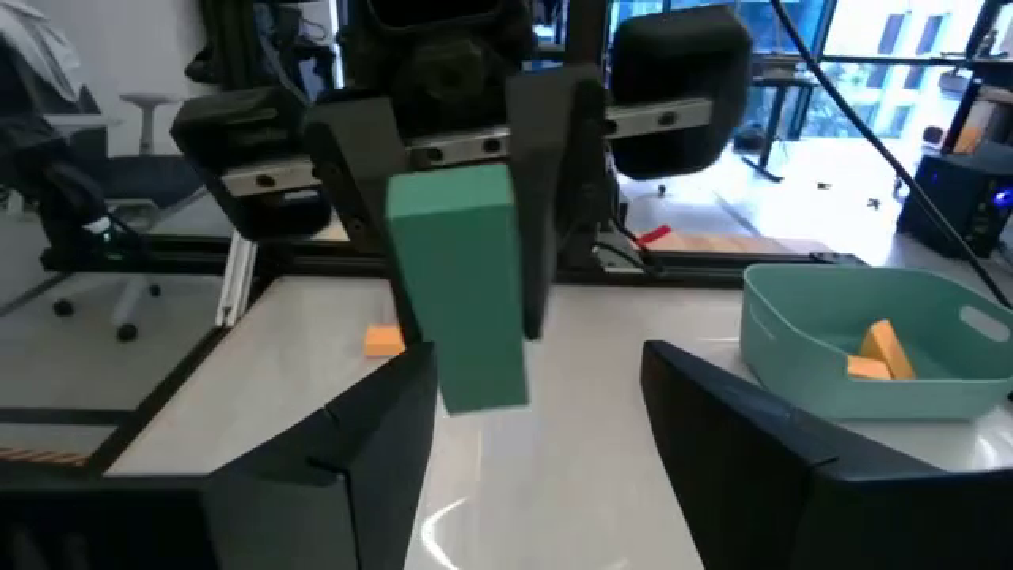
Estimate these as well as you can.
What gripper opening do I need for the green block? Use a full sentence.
The real-world width of the green block is close to 2.5 centimetres.
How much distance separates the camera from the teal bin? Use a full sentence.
From where the picture was taken, the teal bin is about 50.0 centimetres away.
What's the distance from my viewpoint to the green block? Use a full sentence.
The green block lies at roughly 10.3 centimetres from the camera.
